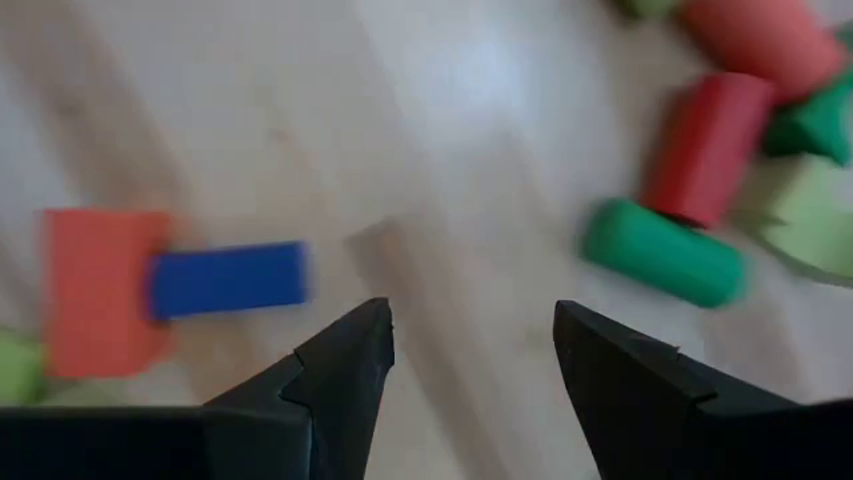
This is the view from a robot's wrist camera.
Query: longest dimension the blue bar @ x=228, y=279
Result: 58mm.
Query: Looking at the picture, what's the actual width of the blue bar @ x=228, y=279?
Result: 24mm.
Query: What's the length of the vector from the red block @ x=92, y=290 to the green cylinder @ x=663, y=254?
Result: 210mm.
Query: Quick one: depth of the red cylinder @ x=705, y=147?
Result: 168mm.
